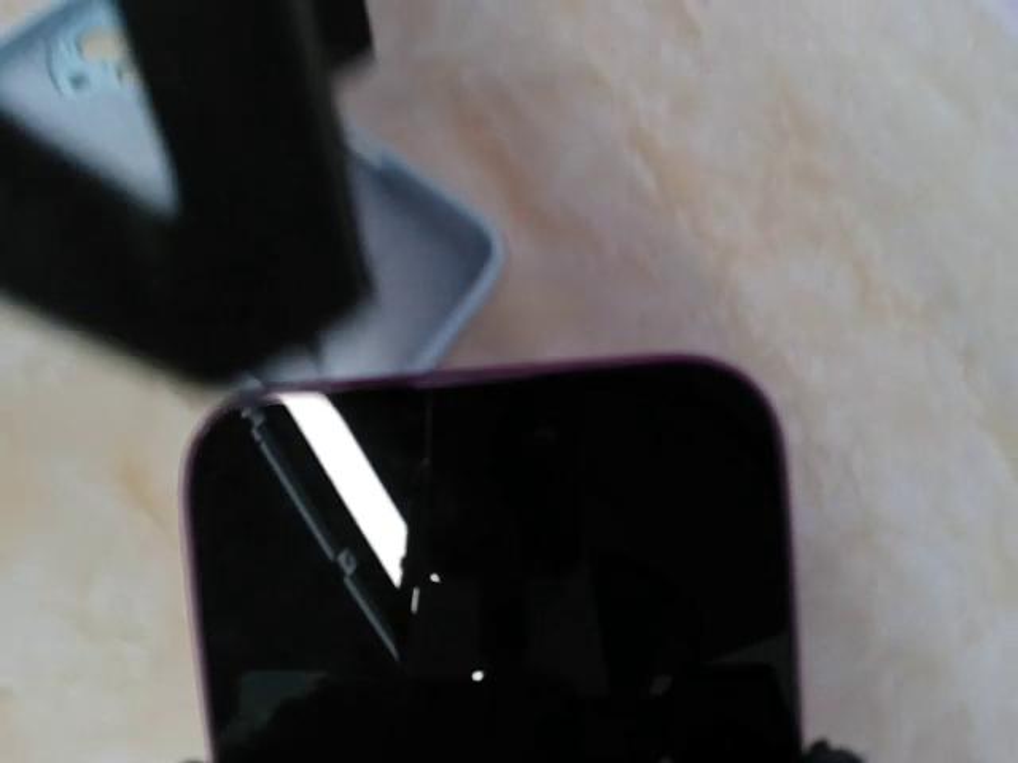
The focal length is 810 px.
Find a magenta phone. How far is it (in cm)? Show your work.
Location: (520, 563)
Edge pixels: (193, 591), (791, 556)
Size in pixels = √((791 − 193)² + (591 − 556)²) = 599 px
Real size ≈ 6.7 cm
Distance from the camera = focal length × real size ÷ size in pixels = 810 × 6.7 ÷ 599 = 9.1 cm
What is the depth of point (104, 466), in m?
0.168
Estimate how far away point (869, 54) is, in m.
0.315
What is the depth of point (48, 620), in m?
0.151
